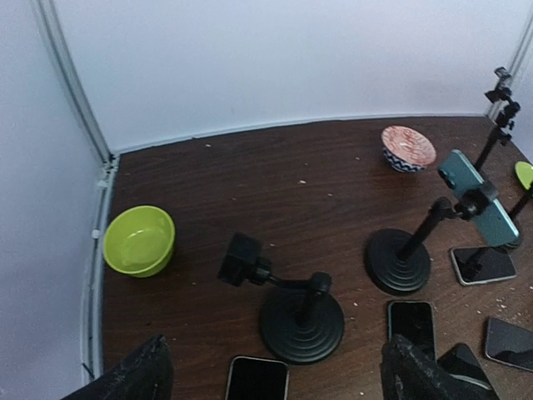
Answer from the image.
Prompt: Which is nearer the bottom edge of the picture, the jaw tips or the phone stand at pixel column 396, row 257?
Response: the jaw tips

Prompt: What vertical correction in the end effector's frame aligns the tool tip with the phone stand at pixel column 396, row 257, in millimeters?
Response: 143 down

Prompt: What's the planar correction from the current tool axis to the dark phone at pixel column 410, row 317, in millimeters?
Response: 191 to the right and 197 down

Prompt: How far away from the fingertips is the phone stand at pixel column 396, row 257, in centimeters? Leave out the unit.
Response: 35.3

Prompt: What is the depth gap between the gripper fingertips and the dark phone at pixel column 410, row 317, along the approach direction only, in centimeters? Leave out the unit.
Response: 19.2

